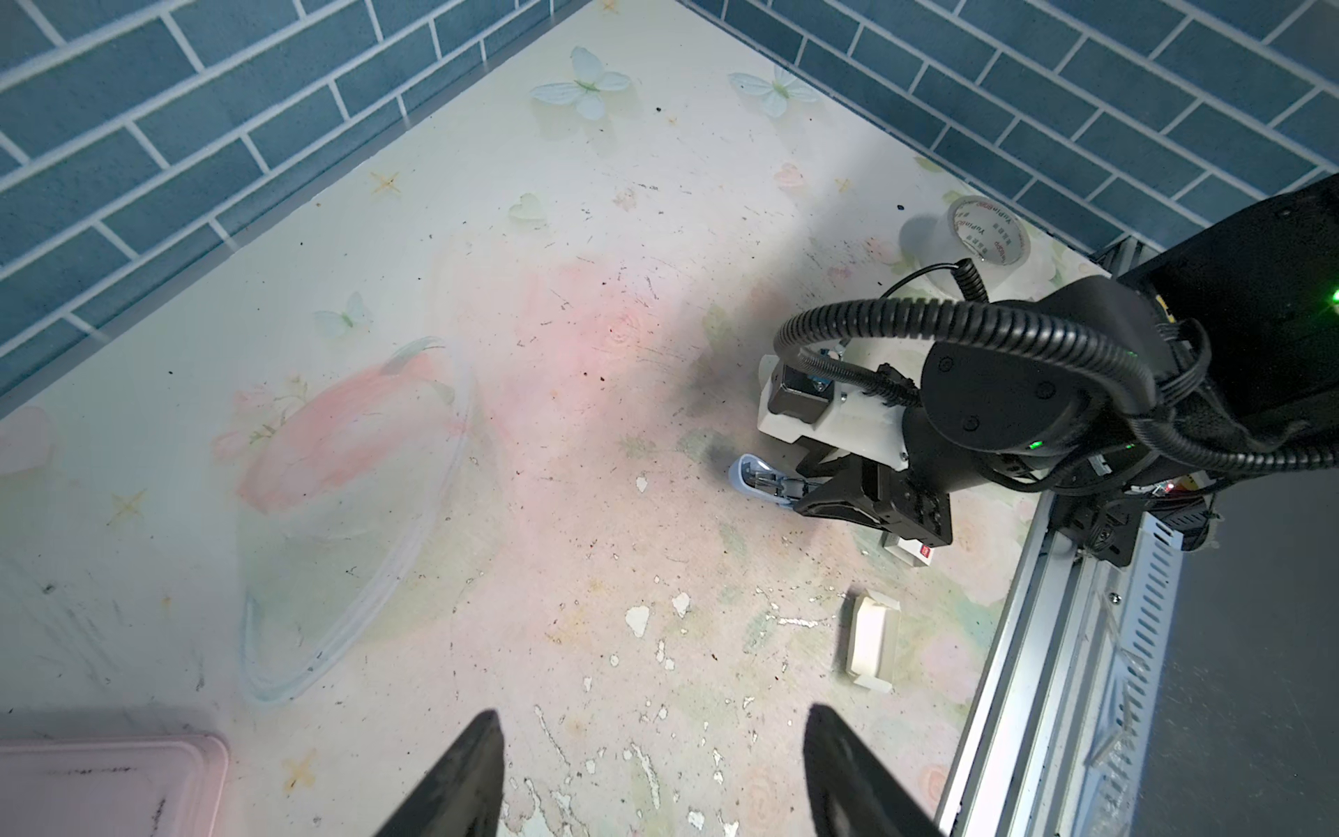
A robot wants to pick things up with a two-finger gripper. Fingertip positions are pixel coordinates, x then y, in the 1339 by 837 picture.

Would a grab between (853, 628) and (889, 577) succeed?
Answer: No

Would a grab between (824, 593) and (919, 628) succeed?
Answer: Yes

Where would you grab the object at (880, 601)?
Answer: [[835, 626], [901, 654]]

